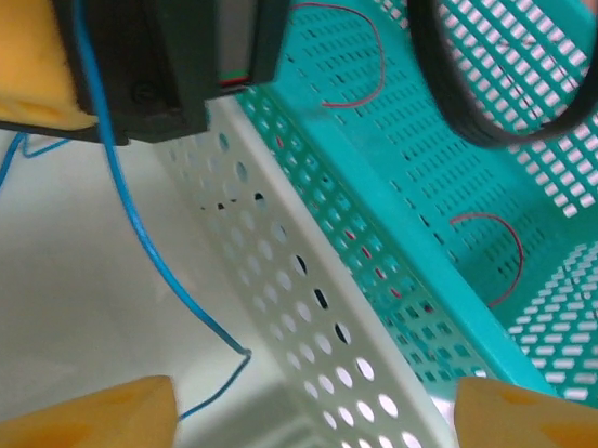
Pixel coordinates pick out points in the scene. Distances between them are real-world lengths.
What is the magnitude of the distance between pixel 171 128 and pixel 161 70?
0.015 metres

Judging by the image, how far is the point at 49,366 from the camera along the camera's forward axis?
0.572ft

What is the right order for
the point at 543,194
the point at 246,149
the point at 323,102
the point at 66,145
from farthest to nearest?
the point at 543,194, the point at 323,102, the point at 66,145, the point at 246,149

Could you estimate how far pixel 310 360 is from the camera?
17.1 centimetres

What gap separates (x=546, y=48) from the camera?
298 mm

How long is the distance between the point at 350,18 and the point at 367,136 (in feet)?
0.404

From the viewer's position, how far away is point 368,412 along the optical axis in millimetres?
152

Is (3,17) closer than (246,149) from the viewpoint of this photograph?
Yes

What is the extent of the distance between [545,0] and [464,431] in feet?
0.993

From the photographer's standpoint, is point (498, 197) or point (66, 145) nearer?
point (66, 145)

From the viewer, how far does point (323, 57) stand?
325 millimetres

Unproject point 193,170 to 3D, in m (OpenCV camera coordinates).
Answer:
(-0.048, -0.024, 0.196)

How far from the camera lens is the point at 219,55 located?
79 mm

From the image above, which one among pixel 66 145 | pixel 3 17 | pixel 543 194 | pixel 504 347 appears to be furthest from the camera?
pixel 543 194

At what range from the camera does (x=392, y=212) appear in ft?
0.460

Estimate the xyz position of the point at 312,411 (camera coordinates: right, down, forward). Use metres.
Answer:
(0.006, 0.084, 0.188)

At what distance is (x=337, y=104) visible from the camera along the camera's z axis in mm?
304

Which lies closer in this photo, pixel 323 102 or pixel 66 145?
pixel 66 145

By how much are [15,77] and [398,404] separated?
135 millimetres

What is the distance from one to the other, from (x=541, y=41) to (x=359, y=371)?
0.915 feet

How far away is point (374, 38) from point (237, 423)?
12.19 inches

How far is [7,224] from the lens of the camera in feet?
0.638

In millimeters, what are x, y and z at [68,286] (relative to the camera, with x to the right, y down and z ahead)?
(-103, 28, 191)
